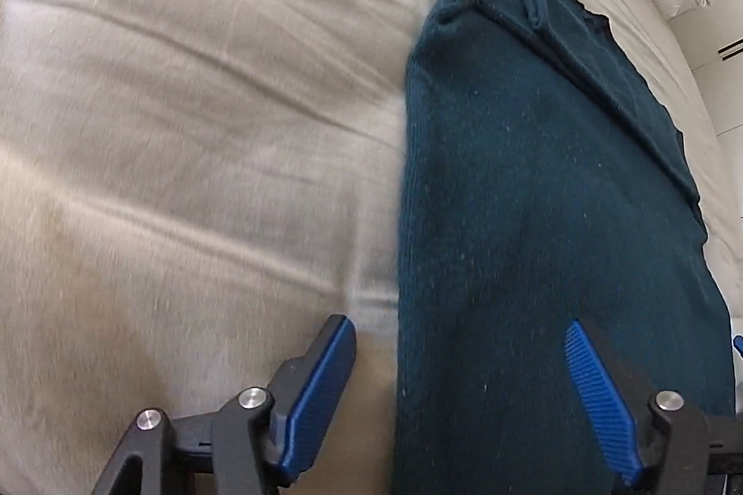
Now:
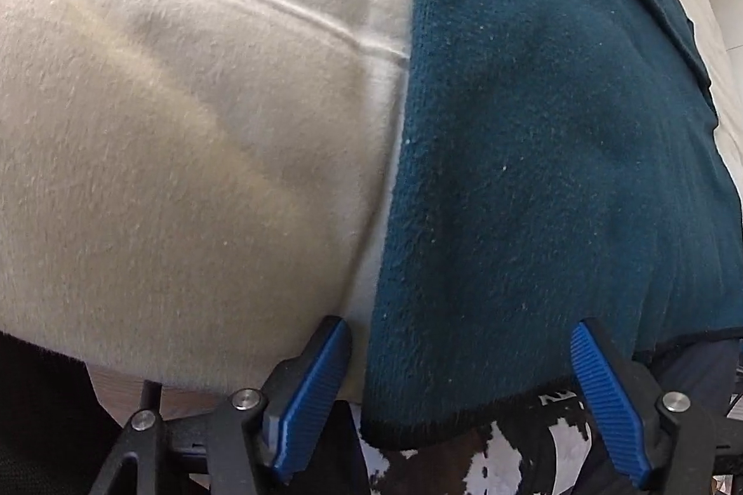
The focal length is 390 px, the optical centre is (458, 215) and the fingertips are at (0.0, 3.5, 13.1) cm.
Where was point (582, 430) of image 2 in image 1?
out of view
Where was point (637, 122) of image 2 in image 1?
[619, 284]
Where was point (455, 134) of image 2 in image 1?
[443, 369]
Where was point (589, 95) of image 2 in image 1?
[570, 279]
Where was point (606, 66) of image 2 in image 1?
[589, 240]
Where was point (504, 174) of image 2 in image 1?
[485, 392]
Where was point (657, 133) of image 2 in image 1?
[640, 285]
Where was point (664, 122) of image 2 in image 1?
[648, 269]
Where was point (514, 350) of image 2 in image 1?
out of view
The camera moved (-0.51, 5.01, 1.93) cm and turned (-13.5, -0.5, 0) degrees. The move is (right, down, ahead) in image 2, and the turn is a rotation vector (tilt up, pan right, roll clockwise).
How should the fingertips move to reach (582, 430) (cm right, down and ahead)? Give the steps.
In image 1: out of view, so can't triangulate
Depth ~ 28.2 cm
Right of the camera ~ 10.5 cm
Down from the camera ~ 18.2 cm
Offset = (right, down, depth) - fingertips = (10.5, 18.2, 28.2) - (0.0, 3.5, 13.1) = (10.5, 14.7, 15.1) cm
Between the fingers? no
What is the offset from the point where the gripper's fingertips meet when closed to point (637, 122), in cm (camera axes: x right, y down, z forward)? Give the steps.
In image 1: (619, 284)
Lens distortion: too large to triangulate
Depth ~ 23.7 cm
Right of the camera ~ 12.0 cm
Down from the camera ~ -6.3 cm
Offset = (right, down, depth) - fingertips = (12.0, -6.3, 23.7) - (0.0, 3.5, 13.1) = (12.0, -9.8, 10.6) cm
Between the fingers? no
